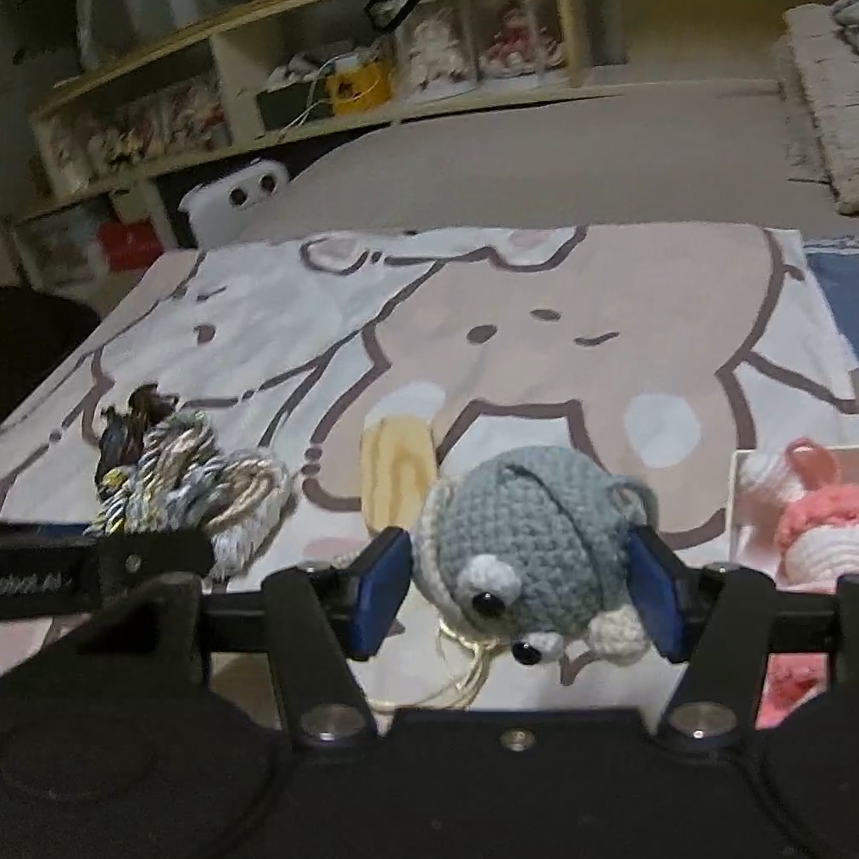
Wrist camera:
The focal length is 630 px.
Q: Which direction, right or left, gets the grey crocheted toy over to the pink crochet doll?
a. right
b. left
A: a
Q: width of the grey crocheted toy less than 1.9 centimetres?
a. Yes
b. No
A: b
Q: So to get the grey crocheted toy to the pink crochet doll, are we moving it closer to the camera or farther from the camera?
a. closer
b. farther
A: b
